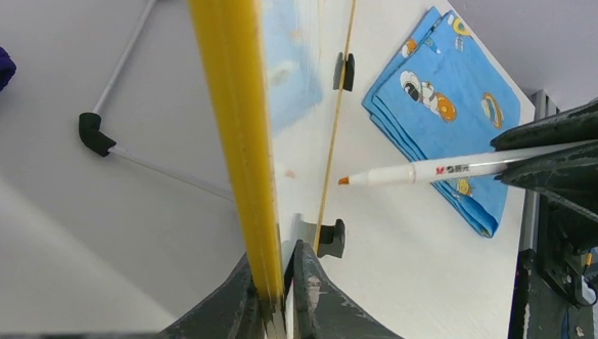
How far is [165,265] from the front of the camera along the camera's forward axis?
0.230 m

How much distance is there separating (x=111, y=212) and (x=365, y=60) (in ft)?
0.997

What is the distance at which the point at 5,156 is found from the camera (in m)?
0.207

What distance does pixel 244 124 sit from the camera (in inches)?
2.50

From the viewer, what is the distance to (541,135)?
0.200 metres

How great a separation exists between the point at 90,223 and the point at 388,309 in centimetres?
21.0

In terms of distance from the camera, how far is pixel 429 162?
0.660 feet

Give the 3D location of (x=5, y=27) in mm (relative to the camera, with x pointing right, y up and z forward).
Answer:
(-159, 77, 236)

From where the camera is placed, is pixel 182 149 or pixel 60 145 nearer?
pixel 60 145

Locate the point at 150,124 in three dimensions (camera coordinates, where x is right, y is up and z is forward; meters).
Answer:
(-0.089, 0.027, 0.264)

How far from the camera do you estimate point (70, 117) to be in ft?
0.771

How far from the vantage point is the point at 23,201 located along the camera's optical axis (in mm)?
202

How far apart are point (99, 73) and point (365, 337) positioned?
241 mm

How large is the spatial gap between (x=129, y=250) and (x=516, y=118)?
0.534 m

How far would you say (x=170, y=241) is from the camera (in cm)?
23.8

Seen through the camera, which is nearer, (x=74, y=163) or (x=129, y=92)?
(x=74, y=163)

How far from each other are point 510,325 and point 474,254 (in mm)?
73

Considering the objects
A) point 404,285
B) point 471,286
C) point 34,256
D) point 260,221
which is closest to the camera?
point 260,221

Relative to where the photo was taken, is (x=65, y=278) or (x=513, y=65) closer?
(x=65, y=278)

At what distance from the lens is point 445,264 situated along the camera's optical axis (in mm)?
380

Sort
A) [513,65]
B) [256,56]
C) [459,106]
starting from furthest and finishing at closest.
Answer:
[513,65], [459,106], [256,56]

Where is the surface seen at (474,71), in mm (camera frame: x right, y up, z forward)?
(222, 123, 575)

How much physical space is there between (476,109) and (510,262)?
7.26 inches
